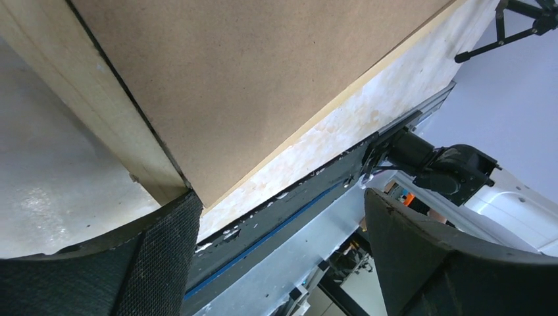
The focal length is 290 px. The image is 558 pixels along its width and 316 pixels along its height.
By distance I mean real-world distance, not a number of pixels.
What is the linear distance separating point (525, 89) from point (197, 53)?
28.93 inches

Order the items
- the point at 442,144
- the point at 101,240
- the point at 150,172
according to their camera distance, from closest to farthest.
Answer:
the point at 101,240
the point at 150,172
the point at 442,144

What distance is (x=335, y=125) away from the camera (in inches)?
11.03

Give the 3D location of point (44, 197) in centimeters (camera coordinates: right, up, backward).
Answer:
(-9.1, -1.5, -10.7)

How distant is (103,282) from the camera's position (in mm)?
65

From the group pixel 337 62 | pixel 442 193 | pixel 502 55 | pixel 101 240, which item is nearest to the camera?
pixel 101 240

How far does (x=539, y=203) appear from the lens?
37.3 centimetres

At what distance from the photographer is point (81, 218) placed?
0.124 m

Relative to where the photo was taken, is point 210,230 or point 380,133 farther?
point 380,133

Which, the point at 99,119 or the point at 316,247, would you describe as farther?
the point at 316,247

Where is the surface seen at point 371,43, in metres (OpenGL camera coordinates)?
(0.065, 0.085, -0.210)

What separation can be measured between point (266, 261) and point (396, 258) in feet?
0.986

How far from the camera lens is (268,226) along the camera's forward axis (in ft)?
1.018

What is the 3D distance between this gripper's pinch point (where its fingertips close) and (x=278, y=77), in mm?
63

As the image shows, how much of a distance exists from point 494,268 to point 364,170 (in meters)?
0.407

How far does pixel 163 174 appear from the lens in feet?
0.433

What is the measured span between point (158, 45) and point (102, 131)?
3.6 centimetres

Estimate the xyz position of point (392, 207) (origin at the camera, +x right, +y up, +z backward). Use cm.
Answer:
(4.3, -2.0, -11.3)

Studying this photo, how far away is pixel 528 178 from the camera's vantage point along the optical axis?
649 millimetres

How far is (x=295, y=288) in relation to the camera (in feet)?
2.472

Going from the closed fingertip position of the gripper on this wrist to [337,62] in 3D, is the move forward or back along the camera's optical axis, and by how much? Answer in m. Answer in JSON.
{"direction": "forward", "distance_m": 0.039}

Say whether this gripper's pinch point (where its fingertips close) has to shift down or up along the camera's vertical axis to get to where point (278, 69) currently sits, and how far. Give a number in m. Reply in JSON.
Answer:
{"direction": "up", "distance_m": 0.065}

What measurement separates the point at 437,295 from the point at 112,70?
0.384 feet

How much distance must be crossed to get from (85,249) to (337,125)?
0.799 feet

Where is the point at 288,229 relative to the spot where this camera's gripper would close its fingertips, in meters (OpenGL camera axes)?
(0.006, -0.071, -0.210)

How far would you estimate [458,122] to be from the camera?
0.704 meters

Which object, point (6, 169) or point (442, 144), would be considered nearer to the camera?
point (6, 169)
